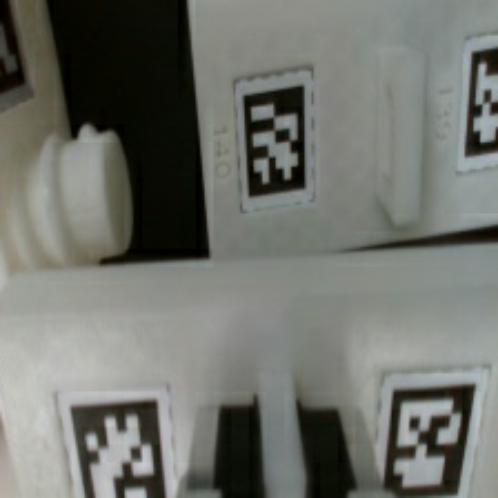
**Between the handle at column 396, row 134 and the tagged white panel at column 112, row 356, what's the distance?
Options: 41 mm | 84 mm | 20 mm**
84 mm

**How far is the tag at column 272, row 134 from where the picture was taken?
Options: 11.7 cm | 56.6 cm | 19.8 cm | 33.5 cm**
11.7 cm

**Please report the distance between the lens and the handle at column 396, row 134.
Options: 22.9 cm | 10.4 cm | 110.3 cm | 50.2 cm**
10.4 cm

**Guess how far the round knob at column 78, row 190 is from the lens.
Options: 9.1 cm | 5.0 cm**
9.1 cm

